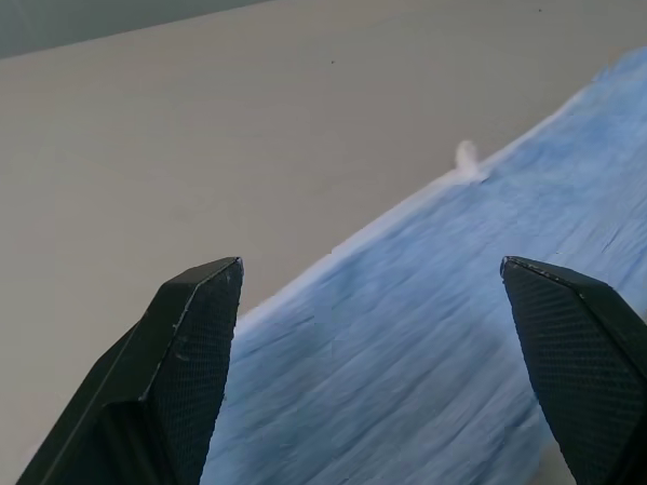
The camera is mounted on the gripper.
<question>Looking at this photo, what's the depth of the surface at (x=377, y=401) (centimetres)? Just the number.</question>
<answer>12.5</answer>
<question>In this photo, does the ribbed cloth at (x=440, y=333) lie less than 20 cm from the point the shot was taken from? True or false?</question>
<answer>true</answer>
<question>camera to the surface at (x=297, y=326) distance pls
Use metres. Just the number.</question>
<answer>0.148</answer>
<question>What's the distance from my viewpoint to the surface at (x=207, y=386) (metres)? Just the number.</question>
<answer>0.078</answer>
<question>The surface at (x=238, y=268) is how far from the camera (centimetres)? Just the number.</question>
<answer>10.3</answer>
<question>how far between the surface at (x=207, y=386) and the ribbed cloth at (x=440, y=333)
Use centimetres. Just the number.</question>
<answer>8.5</answer>
